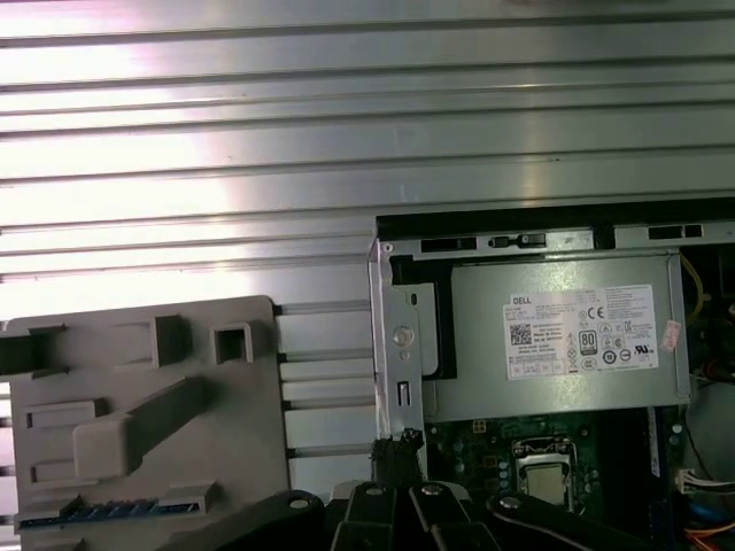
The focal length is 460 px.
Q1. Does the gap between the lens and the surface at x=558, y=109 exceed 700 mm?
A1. no

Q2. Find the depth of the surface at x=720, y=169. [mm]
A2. 391

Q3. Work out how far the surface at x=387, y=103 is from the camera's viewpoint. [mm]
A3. 388

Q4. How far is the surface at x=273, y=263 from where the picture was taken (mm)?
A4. 382

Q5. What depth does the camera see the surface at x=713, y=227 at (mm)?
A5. 221

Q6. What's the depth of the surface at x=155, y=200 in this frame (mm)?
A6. 382

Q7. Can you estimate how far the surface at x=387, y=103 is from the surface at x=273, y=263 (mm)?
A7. 167

